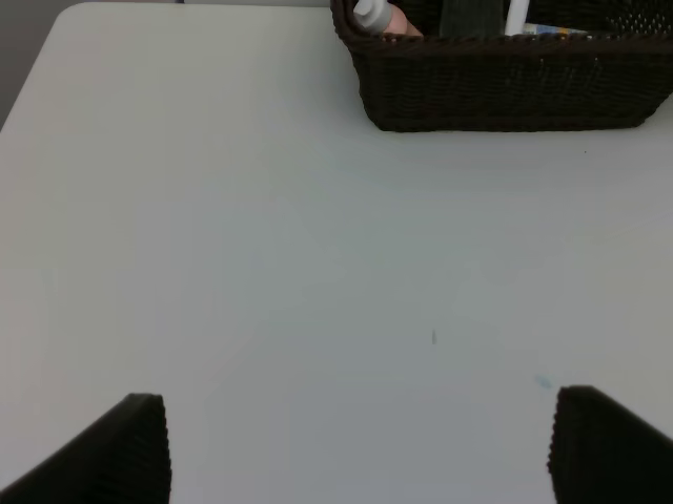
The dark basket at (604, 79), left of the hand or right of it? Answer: right
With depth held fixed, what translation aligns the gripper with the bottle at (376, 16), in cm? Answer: right 2, then up 6
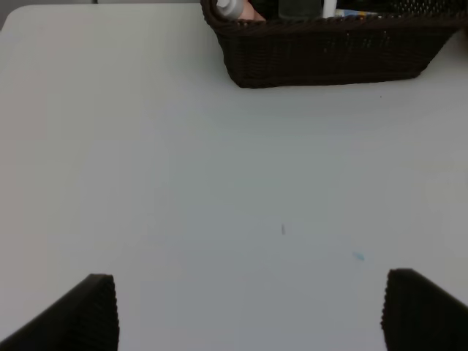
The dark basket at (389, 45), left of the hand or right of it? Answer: right
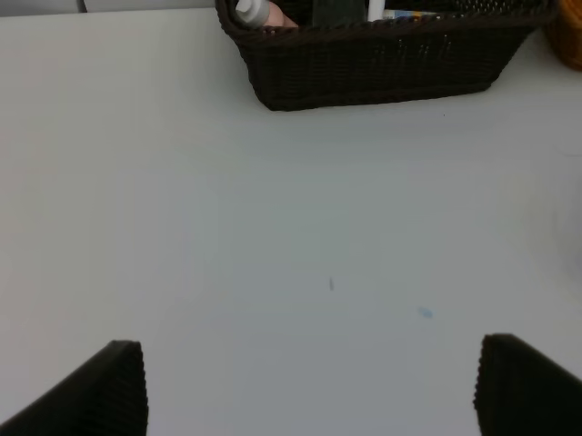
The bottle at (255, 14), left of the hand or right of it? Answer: left
